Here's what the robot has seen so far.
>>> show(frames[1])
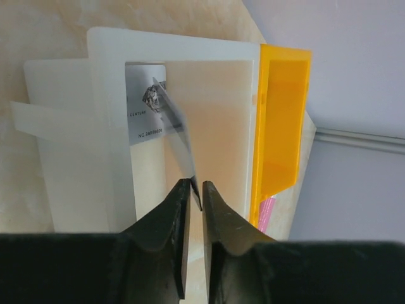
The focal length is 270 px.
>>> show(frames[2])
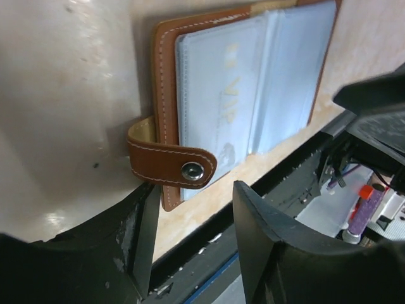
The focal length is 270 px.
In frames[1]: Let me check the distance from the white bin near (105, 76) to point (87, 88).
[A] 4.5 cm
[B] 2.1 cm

B

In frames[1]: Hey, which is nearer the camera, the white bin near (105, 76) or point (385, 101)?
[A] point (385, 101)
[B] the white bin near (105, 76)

B

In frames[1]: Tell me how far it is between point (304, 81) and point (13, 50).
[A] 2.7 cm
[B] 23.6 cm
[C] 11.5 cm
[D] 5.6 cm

B

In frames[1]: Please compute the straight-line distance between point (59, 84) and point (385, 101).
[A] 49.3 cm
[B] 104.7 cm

A

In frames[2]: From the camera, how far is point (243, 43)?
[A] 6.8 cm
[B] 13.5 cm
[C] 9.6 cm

B

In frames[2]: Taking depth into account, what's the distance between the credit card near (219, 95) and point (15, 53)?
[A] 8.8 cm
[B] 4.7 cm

A

